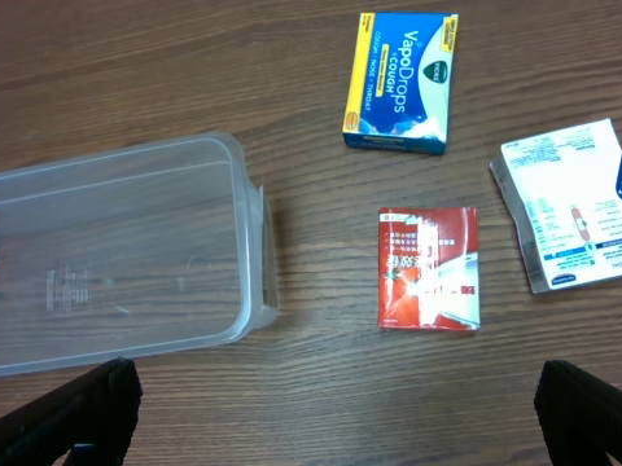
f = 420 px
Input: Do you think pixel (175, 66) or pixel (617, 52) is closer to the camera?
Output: pixel (617, 52)
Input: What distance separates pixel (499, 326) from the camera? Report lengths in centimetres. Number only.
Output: 30.4
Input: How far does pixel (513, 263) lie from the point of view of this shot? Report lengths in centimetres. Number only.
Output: 31.1
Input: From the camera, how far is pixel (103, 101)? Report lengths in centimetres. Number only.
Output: 41.9
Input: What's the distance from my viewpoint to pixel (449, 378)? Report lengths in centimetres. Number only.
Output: 30.3
